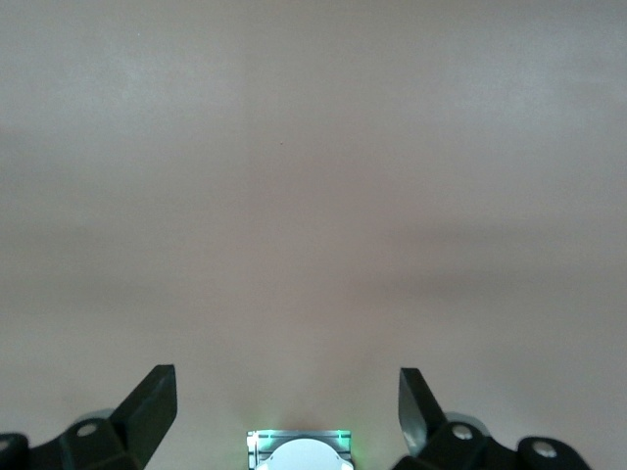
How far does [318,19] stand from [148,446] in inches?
22.10

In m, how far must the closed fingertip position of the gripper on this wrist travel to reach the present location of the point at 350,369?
0.554

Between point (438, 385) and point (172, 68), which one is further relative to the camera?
point (438, 385)

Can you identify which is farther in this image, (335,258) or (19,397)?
(19,397)

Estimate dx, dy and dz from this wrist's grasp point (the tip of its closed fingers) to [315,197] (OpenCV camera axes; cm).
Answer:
(1.1, -12.2, 43.8)

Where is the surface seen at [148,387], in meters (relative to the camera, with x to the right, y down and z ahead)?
(-0.057, 0.051, 0.128)

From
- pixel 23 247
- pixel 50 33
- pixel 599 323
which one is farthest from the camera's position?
pixel 599 323

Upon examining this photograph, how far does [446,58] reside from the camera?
1.812ft

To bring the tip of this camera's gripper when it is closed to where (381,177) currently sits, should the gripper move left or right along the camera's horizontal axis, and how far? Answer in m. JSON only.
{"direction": "right", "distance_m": 0.114}

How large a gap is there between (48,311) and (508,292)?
2.593 feet

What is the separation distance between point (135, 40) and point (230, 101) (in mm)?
155

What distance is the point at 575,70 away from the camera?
560mm

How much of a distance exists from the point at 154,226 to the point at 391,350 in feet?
1.494

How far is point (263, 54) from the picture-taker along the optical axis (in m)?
0.545

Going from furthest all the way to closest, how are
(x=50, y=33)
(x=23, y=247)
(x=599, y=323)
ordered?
(x=599, y=323), (x=23, y=247), (x=50, y=33)

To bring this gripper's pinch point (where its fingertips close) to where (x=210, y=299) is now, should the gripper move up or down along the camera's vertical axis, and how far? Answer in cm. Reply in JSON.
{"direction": "down", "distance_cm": 4.6}

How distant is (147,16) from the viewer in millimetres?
530

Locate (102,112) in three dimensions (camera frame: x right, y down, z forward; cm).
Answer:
(-31.9, -18.6, 56.2)

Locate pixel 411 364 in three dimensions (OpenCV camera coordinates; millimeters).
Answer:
(173, 232, 682)

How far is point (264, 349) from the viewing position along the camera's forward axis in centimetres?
66.8

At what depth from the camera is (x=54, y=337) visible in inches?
25.75

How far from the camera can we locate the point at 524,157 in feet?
1.941

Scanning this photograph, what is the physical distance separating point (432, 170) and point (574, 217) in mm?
254

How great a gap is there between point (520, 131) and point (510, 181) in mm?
77

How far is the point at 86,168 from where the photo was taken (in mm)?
583

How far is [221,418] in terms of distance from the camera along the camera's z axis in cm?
70.3

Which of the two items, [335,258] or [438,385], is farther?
[438,385]
